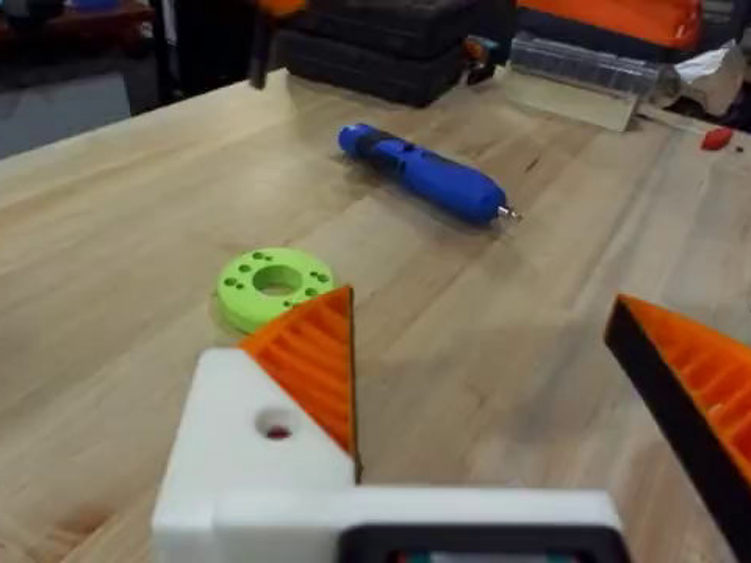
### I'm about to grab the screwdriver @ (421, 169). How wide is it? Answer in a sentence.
The physical width of the screwdriver @ (421, 169) comes out to 4.6 centimetres.

